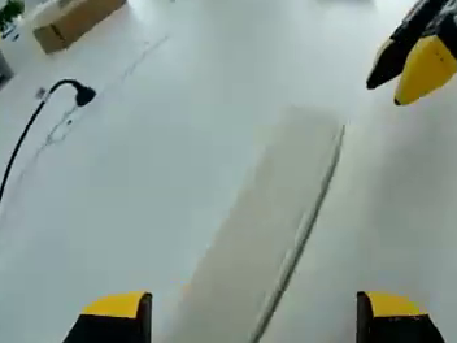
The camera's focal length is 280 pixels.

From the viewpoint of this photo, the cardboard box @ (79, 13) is 63.8 cm away.
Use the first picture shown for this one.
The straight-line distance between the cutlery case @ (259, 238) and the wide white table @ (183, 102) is 20.4 cm.
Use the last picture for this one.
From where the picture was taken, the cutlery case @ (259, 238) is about 21.4 cm away.
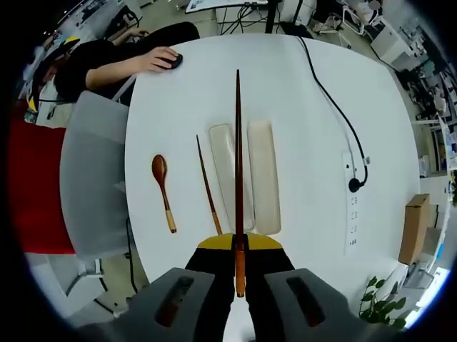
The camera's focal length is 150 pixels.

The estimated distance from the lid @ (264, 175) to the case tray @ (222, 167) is 8.8 cm.
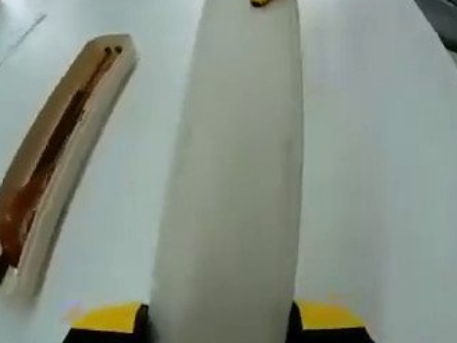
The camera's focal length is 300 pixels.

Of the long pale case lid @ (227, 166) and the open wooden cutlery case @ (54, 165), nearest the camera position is the long pale case lid.
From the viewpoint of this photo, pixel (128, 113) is 22.0 cm away.
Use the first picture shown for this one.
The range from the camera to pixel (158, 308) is 19.5 cm.
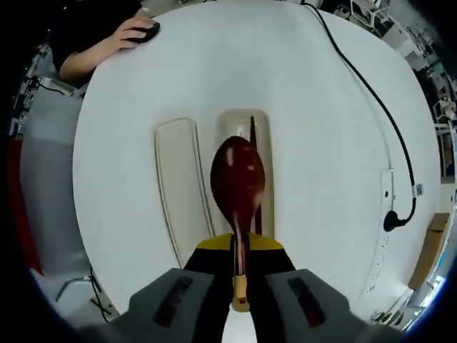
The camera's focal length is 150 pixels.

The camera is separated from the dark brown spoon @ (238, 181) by 11.6 cm.
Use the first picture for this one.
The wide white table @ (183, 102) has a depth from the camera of 33.8 cm.
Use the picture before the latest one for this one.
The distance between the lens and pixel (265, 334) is 9.3 cm.
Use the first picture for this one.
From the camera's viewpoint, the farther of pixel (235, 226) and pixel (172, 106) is pixel (172, 106).
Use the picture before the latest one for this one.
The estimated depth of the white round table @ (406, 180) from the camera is 17.3 cm.
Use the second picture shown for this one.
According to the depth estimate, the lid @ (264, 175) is 30.4 cm from the camera.
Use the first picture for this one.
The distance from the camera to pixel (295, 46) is 37.4 cm.
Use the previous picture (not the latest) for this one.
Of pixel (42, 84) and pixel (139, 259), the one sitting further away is pixel (42, 84).
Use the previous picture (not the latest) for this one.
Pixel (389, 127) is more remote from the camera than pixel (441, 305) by 6.8 cm.
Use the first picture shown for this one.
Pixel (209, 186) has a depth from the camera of 25.3 cm.
